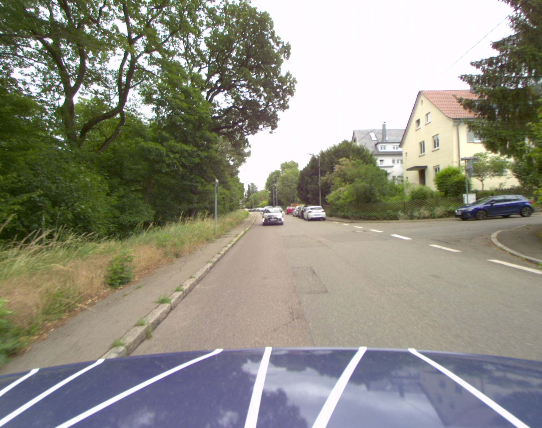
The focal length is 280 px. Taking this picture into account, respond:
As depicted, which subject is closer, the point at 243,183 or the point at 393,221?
the point at 393,221

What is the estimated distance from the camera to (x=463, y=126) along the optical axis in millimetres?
24117

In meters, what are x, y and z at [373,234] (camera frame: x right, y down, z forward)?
(5.02, 1.00, 13.74)

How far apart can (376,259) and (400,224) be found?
40.6 ft

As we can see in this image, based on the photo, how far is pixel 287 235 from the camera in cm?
1508

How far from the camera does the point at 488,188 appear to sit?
24.1 metres

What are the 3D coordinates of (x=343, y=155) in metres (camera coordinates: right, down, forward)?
(9.20, -7.35, 35.08)

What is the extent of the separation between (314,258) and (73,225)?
8488 mm

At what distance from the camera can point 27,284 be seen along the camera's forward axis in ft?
13.6

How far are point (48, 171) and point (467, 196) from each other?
23948 millimetres

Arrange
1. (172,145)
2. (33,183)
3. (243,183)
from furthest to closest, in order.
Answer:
(243,183) > (172,145) > (33,183)

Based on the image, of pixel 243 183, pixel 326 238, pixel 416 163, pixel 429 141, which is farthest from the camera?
pixel 243 183

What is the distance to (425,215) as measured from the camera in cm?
2029

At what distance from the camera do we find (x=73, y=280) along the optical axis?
4.62m

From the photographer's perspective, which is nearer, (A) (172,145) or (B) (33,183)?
(B) (33,183)

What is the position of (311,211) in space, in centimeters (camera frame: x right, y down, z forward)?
(379, -24, 2631)

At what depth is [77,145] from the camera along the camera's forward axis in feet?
58.5

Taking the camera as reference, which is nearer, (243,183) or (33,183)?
(33,183)

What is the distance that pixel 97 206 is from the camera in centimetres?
1112

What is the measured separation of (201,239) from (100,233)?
398 cm

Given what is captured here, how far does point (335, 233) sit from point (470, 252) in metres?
7.16

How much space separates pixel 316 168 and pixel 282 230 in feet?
75.4

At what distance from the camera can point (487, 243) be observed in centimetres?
986
